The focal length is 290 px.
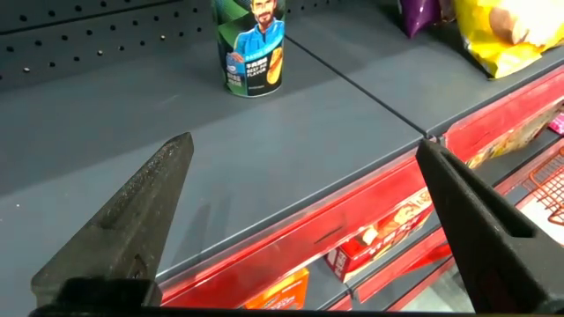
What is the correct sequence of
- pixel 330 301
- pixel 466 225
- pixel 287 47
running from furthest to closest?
pixel 330 301
pixel 287 47
pixel 466 225

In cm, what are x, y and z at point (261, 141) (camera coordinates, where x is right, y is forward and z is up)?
(-1.8, 25.2, 1.8)

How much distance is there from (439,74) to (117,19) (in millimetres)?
367

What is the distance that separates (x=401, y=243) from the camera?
0.603 metres

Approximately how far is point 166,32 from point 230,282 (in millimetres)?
311

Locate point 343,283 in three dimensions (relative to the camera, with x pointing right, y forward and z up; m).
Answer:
(0.117, 0.543, -0.229)

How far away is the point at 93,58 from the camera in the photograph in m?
0.327

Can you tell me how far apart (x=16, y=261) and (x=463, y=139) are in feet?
1.209

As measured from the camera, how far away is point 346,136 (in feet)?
0.844

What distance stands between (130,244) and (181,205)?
0.447ft

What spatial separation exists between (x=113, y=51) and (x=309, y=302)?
494mm

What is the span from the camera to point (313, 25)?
0.406 m

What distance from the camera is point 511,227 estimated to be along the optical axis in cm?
8.1

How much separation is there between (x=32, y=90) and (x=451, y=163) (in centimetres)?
39.3

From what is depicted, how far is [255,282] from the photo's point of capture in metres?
0.193

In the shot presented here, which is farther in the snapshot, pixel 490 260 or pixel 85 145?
pixel 85 145

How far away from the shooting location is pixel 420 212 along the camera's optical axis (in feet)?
1.768

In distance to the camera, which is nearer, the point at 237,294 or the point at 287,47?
the point at 237,294

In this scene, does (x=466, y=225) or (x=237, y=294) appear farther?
(x=237, y=294)

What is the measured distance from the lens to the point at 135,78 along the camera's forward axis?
0.319 meters

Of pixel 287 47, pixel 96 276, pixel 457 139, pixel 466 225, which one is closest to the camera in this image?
pixel 96 276

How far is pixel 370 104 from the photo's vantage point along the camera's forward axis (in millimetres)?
288

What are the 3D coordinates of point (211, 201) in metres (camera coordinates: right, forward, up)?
(-0.051, 0.211, -0.029)
